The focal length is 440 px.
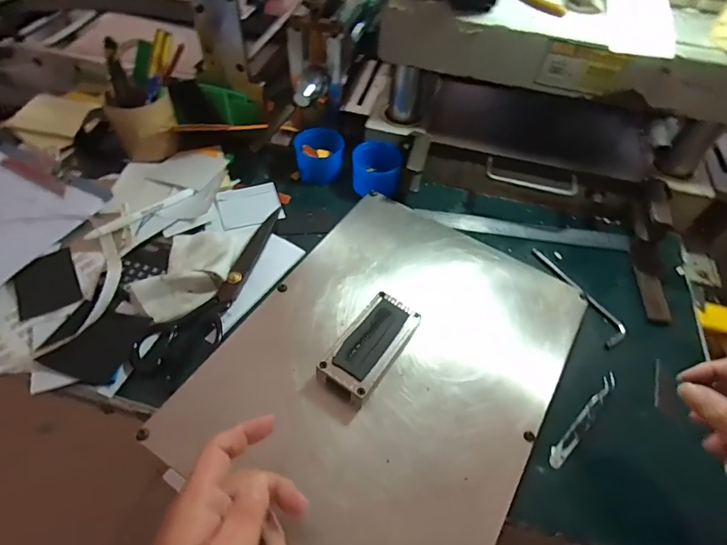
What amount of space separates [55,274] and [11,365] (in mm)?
111

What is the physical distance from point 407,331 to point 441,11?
34.1cm

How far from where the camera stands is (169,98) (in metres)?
0.587

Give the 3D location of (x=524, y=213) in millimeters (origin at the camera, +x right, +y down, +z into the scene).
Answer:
(221, -81, 602)

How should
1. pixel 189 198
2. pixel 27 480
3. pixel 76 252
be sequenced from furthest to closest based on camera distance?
pixel 27 480 → pixel 189 198 → pixel 76 252

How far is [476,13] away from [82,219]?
0.516 m

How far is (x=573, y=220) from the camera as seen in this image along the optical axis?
598mm

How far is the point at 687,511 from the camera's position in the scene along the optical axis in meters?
0.409

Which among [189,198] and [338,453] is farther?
[189,198]

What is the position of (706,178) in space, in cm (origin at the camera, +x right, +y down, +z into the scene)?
(43.9, -12.1, 56.1)

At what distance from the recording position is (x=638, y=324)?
19.55 inches

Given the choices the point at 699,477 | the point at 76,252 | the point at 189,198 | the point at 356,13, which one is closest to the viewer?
the point at 699,477

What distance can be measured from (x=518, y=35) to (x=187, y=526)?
20.95 inches

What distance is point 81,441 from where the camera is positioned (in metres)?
1.429

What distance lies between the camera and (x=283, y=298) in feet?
1.520

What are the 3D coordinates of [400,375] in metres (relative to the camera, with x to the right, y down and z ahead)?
(0.035, 0.098, 0.417)

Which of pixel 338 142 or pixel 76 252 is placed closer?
pixel 76 252

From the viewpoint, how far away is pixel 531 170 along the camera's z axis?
1.912 feet

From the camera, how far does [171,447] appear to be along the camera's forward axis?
36.1 cm

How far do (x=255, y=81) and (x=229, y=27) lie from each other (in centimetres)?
7.0

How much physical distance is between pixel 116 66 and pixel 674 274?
2.367 ft

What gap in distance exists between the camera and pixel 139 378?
43.1 cm

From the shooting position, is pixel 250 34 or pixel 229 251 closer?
pixel 229 251
